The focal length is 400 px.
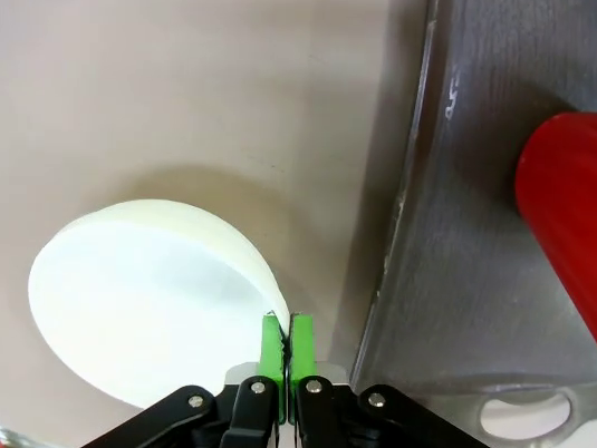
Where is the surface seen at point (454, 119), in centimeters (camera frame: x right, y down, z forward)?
(6.7, -4.4, 16.0)

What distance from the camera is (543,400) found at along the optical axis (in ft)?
0.780

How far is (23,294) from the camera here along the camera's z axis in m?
0.201

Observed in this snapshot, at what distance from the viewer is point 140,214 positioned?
0.133 m

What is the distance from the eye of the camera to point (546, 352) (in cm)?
21.9

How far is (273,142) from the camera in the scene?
167 millimetres

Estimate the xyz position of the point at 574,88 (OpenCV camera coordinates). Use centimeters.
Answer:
(13.0, -6.4, 15.1)

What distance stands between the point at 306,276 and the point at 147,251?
0.082m

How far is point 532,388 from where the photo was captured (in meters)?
0.234

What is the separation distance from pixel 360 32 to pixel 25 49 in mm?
152

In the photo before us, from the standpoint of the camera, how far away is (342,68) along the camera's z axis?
0.505ft

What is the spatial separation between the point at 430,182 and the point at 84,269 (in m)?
0.148

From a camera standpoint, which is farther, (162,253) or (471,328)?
(471,328)

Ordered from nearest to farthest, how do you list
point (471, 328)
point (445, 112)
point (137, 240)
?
1. point (137, 240)
2. point (445, 112)
3. point (471, 328)

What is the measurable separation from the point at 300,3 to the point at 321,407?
0.465 feet

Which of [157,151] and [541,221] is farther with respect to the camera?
[157,151]

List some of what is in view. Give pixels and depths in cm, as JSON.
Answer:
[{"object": "red cup", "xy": [577, 210], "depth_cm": 11.1}, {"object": "small white bowl", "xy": [143, 298], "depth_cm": 14.6}]

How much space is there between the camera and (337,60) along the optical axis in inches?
6.01
